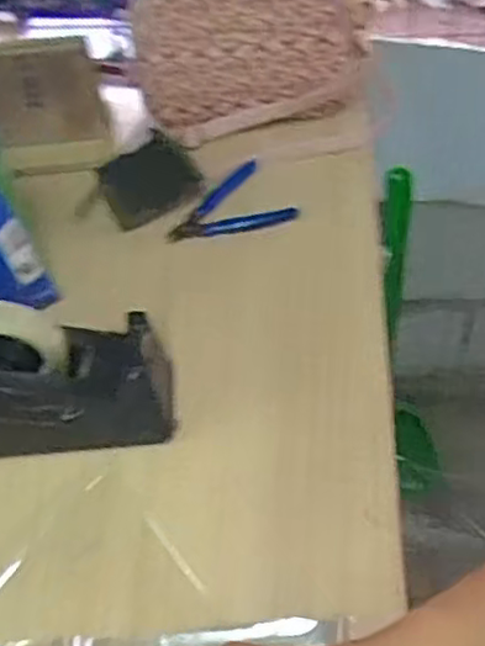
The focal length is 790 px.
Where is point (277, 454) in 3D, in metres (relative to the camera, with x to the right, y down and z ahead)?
(0.029, 0.109, 0.639)

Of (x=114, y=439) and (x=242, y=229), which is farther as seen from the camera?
(x=242, y=229)

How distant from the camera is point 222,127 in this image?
2.877 ft

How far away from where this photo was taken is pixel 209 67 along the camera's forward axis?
833 millimetres

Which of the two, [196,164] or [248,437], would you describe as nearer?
[248,437]

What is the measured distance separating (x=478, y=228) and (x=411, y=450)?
0.497 metres

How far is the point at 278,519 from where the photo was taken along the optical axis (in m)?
0.596

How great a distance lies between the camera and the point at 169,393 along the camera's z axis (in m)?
0.628

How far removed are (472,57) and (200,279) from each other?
0.549 m

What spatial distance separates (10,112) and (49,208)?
4.16 inches

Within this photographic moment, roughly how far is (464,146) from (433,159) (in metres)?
0.048

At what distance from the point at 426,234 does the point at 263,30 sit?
62.4 cm

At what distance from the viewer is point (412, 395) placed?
1.705m

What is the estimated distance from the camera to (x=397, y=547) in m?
0.571

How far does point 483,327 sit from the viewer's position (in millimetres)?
1518

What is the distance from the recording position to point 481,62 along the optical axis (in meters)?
1.074

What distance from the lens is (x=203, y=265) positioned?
0.774 m

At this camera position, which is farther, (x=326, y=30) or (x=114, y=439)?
(x=326, y=30)

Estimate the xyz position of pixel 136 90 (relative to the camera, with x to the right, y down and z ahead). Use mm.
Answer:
(-116, -254, 907)

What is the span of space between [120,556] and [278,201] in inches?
15.42

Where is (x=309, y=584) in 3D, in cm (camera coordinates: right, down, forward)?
(4.9, 19.1, 55.6)
